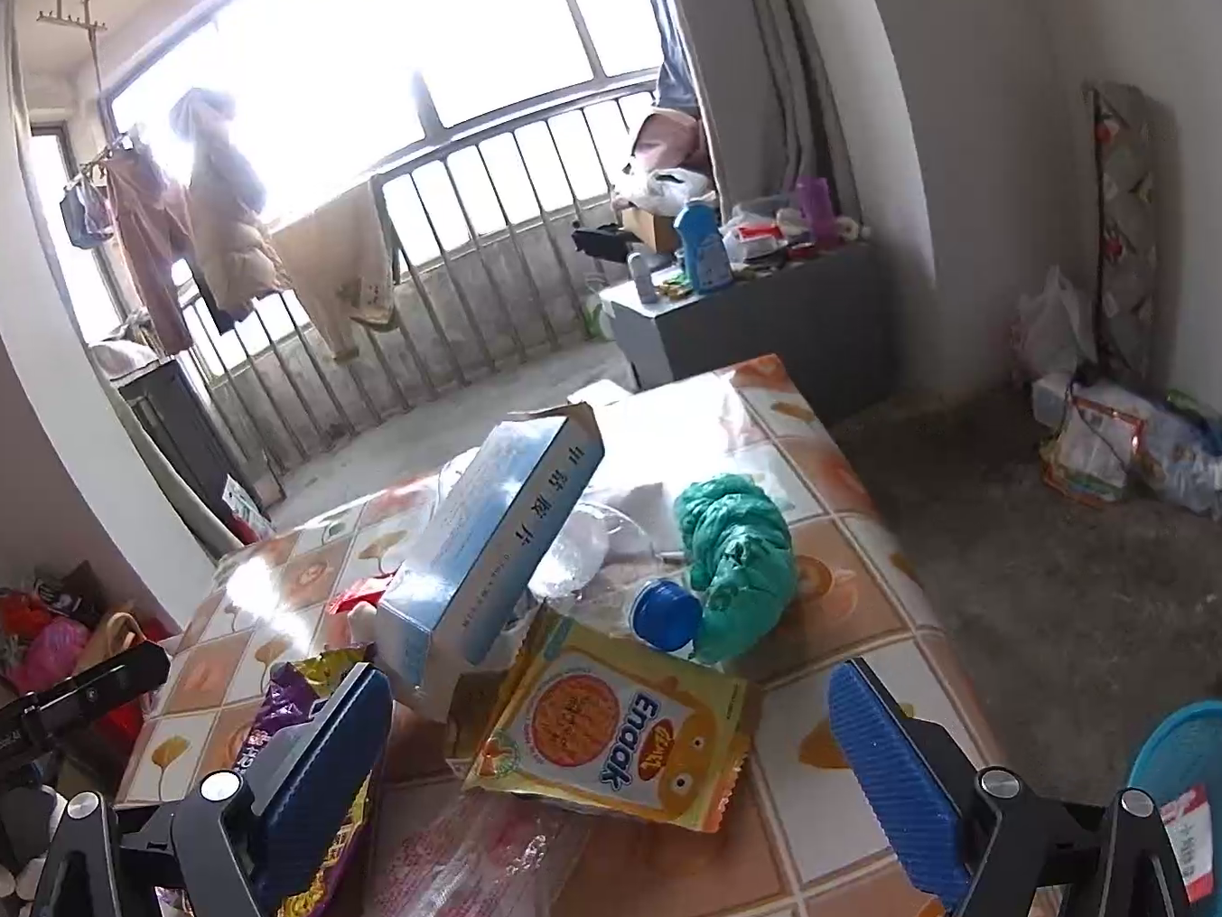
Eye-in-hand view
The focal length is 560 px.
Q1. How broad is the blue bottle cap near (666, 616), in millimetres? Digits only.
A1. 34

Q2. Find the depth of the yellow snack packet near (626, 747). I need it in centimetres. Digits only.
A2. 21.9

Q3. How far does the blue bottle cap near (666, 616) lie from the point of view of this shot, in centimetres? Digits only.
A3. 25.2

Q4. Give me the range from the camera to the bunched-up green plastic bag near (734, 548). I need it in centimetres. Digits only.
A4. 25.0

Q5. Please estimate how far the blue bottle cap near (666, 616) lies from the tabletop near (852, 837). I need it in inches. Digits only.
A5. 5.1

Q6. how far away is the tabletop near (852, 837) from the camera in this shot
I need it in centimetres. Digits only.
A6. 17.4

